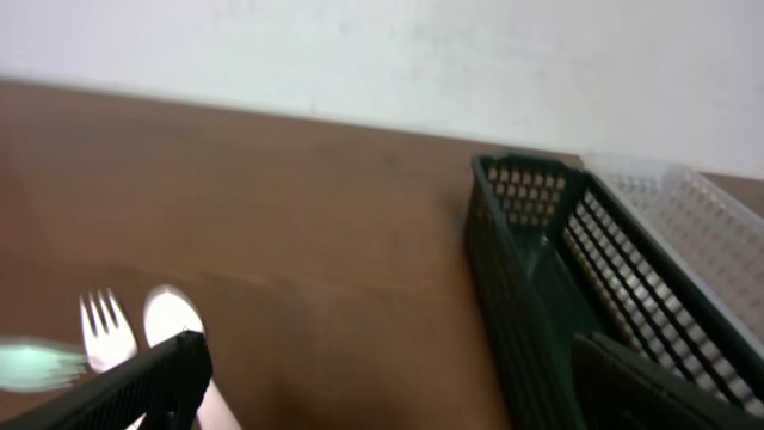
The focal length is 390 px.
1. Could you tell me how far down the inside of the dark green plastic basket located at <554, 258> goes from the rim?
About 83 mm
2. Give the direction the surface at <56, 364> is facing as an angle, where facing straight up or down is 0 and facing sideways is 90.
About 7°
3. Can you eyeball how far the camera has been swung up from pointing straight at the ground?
About 55°
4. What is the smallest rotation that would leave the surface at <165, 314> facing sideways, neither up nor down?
About 87°
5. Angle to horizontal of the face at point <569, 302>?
About 1°
